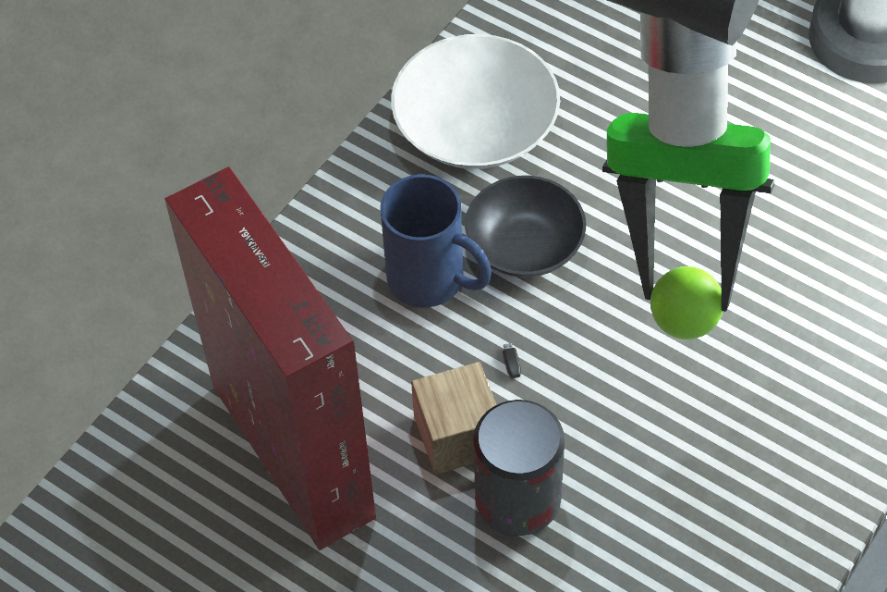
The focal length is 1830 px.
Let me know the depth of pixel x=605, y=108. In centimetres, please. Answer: Along the camera's viewing axis, pixel x=605, y=108 is 181cm out.
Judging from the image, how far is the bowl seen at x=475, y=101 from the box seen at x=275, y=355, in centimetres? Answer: A string stretched from the bowl seen at x=475, y=101 to the box seen at x=275, y=355 would measure 56cm.
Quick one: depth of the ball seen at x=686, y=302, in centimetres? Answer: Looking through the camera, the ball seen at x=686, y=302 is about 141cm away.
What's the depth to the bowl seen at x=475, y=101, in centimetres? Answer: From where the picture was taken, the bowl seen at x=475, y=101 is about 181cm away.
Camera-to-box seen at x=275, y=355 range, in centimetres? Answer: The box seen at x=275, y=355 sits 132cm from the camera.
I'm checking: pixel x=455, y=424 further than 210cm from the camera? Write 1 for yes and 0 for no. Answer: 0
